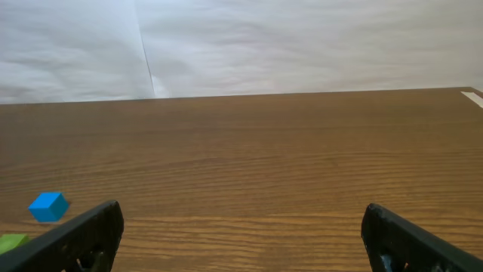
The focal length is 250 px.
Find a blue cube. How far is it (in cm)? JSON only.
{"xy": [49, 205], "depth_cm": 30.7}
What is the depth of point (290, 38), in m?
0.558
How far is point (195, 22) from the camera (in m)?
0.543
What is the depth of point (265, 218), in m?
0.305
